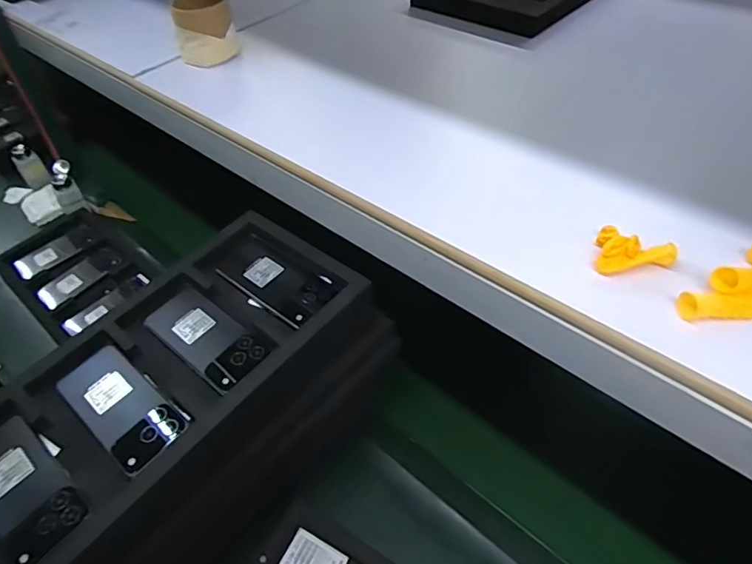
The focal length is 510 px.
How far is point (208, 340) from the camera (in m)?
0.581
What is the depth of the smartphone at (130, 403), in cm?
53.3
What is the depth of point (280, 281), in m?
0.632
